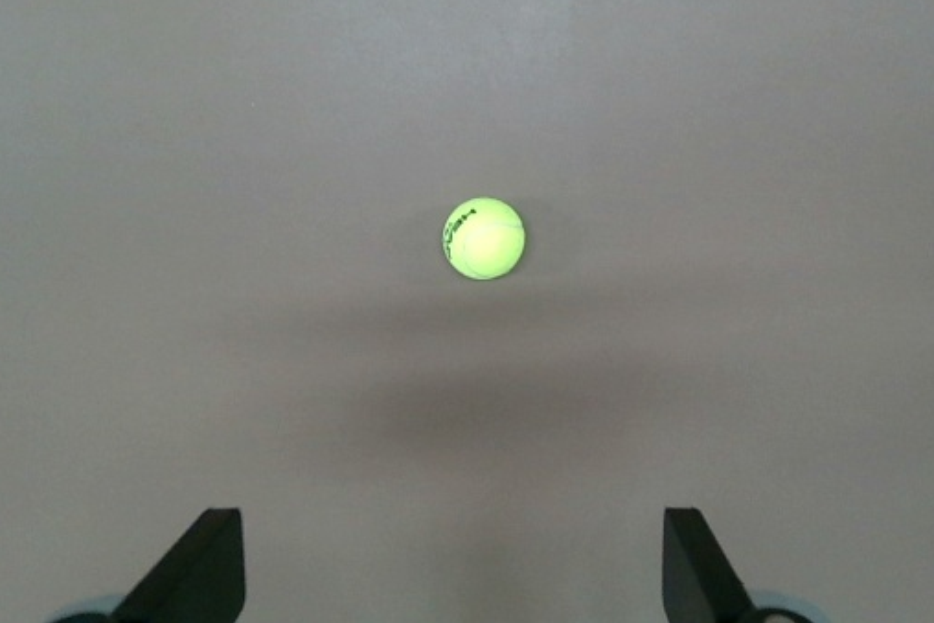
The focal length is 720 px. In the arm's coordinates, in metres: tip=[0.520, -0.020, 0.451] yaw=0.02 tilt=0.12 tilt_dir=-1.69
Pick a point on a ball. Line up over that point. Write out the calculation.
Ball: at (484, 234)
Where the gripper would land: (495, 226)
Offset right in the picture ≈ -0.009 m
Offset up in the picture ≈ -0.006 m
Picture right, in the arm's axes = (cos(yaw), sin(yaw)) = (cos(0.02), sin(0.02)) = (1.000, 0.020)
Picture up, in the arm's axes = (-sin(yaw), cos(yaw)) = (-0.020, 1.000)
Move = offset right * picture right + offset up * picture up = -0.009 * (1.000, 0.020) + (-0.006) * (-0.020, 1.000) = (-0.009, -0.006) m
Goal = tip + move = (0.520, -0.020) + (-0.009, -0.006) = (0.511, -0.026) m
Distance to move = sqrt((-0.009)^2 + (-0.006)^2) = 0.011 m
Lined up before the move (within 0.02 m)? 0.011 < 0.02, so yes
